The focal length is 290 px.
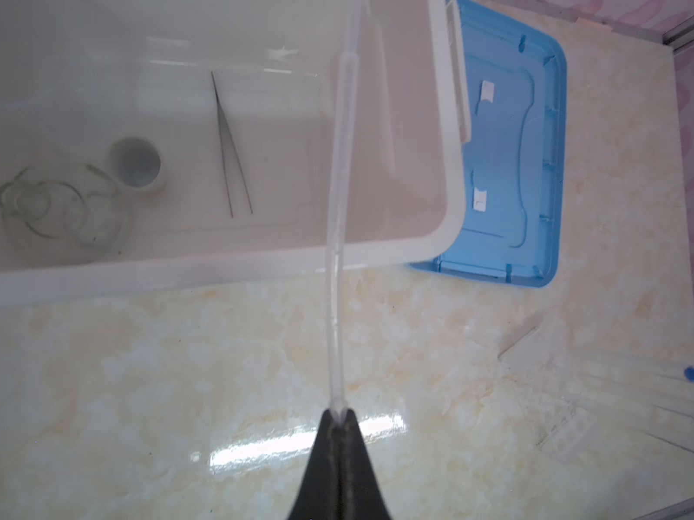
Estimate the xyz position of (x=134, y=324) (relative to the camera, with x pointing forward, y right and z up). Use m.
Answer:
(0.269, -0.201, -0.057)

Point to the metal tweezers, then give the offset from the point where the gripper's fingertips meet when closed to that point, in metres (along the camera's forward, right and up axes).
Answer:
[232,153], offset (0.206, -0.116, 0.155)

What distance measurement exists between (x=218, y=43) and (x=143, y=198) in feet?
0.518

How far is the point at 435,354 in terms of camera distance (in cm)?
36.1

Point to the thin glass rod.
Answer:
(337, 251)

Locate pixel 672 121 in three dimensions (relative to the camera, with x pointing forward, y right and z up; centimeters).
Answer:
(51.7, 55.3, 22.1)

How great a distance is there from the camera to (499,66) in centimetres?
40.7

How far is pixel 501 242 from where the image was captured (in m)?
0.392

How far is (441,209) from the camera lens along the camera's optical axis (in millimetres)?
178

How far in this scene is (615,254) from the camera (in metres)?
0.460

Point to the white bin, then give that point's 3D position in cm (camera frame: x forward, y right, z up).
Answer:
(450, 216), at (17.4, 6.1, 2.4)

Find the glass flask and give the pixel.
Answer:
[61,212]

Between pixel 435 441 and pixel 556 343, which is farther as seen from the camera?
pixel 556 343

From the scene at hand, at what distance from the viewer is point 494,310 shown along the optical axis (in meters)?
0.390

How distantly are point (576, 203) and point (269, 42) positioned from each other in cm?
46.1

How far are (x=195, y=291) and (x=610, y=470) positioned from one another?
23.85 inches

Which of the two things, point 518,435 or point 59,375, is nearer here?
point 59,375

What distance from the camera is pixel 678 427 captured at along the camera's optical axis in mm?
479

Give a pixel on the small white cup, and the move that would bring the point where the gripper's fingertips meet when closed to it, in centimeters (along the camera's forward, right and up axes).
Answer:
(135,165), offset (15.9, -18.5, 13.0)

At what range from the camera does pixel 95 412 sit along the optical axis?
0.257 meters

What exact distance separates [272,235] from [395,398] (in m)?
0.224

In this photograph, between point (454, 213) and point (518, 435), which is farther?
point (518, 435)
